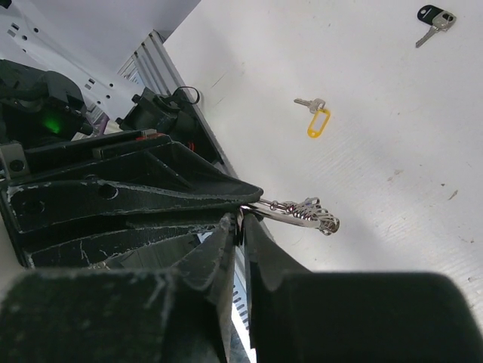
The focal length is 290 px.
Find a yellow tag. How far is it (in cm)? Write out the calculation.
Position in the image: (314, 131)
Opposite edges: (312, 137), (325, 109)
Apparent span = sqrt((325 - 312)^2 + (137 - 109)^2) = 31 px
True span: about 4.8 cm
Distance = focal length * true span / apparent span = 290 * 4.8 / 31 = 44.9 cm
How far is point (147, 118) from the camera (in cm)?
47.2
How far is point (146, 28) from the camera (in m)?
0.706
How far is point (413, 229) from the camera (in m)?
0.371
